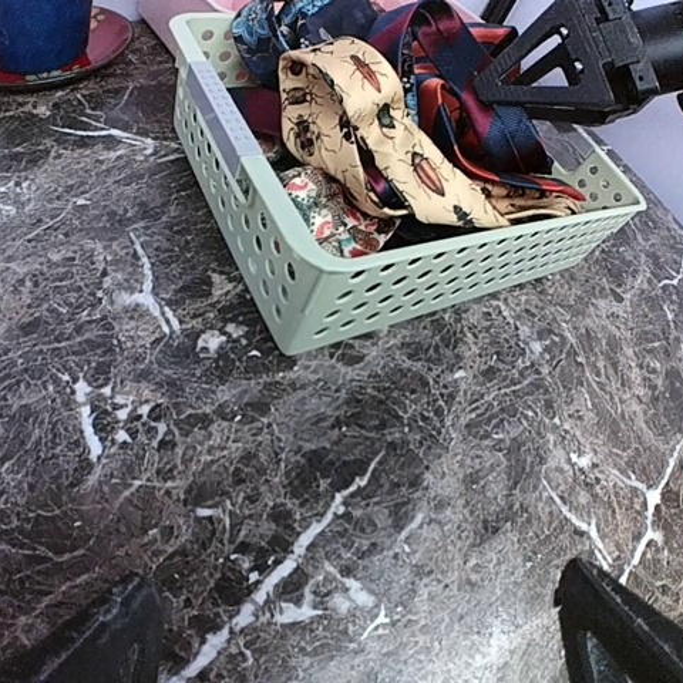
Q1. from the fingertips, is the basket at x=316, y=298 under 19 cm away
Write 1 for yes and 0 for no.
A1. 1

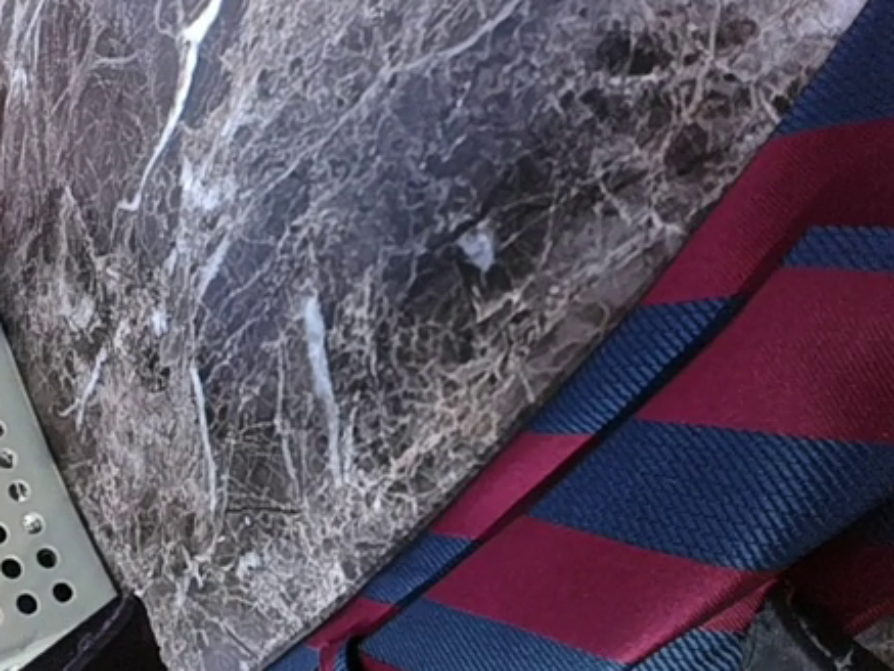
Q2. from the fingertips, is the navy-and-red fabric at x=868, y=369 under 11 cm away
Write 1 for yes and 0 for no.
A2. 1

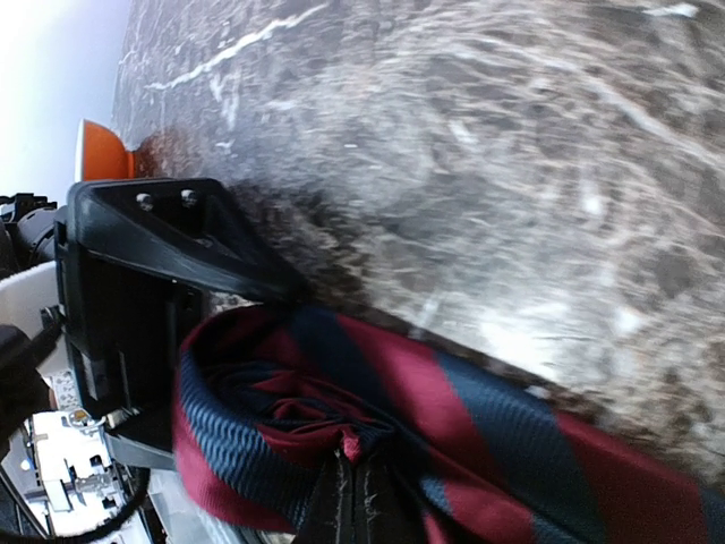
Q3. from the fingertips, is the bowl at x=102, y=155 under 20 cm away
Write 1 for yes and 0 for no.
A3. 0

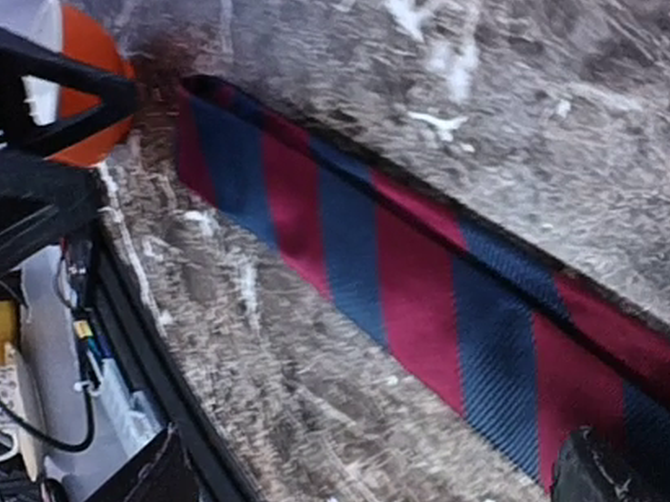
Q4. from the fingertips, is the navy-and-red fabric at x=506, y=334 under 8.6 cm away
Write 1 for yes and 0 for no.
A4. 1

